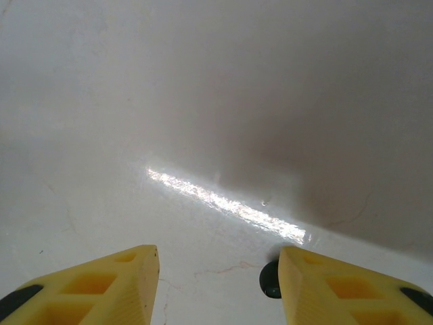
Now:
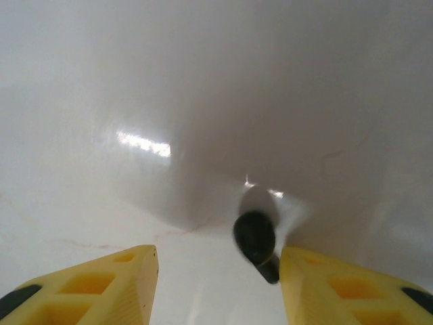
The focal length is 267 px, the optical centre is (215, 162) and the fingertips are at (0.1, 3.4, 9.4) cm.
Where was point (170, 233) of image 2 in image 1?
[206, 272]
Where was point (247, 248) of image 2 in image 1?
[269, 286]
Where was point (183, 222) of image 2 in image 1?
[218, 263]
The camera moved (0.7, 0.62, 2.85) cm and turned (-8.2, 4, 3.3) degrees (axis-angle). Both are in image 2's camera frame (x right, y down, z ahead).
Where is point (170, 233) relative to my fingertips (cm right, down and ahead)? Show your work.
Same point in image 1: (206, 272)
Lens distortion: small
With the camera's turn undone = (206, 272) rotated by (8.2, -4, -3.3) degrees = (193, 231)
Shift in x = 193 − 170 = 23 px
Pixels from centre = 193 − 215 = -22 px
Depth = (focal length × move right − pixels from centre × move ahead) / shift = (267 × 0.7 − (-22) × 2.85) / 23 = (186.9 − (-62.7)) / 23 = 249.6 / 23 = 10.9 cm
Right of the camera = (x − centre x) × depth / focal length = (170 − 215) × 10.9 / 267 = -1.8 cm
Down from the camera = (y − centre y) × depth / focal length = (233 − 162) × 10.9 / 267 = 2.9 cm
From the fingertips = (right, down, depth) − fingertips = (-1.8, 2.9, 10.9) − (0.1, 3.4, 9.4) = (-1.9, -0.5, 1.5) cm
Between the fingers? no
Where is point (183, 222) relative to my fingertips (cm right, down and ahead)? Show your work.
Same point in image 1: (218, 263)
Lens distortion: small
With the camera's turn undone = (218, 263) rotated by (8.2, -4, -3.3) degrees = (204, 222)
Shift in x = 204 − 183 = 21 px
Pixels from centre = 204 − 215 = -11 px
Depth = (focal length × move right − pixels from centre × move ahead) / shift = (267 × 0.7 − (-11) × 2.85) / 21 = (186.9 − (-31.35)) / 21 = 218.25 / 21 = 10.4 cm
Right of the camera = (x − centre x) × depth / focal length = (183 − 215) × 10.4 / 267 = -1.2 cm
Down from the camera = (y − centre y) × depth / focal length = (222 − 162) × 10.4 / 267 = 2.3 cm
From the fingertips = (right, down, depth) − fingertips = (-1.2, 2.3, 10.4) − (0.1, 3.4, 9.4) = (-1.3, -1.1, 1.0) cm
Between the fingers? maybe
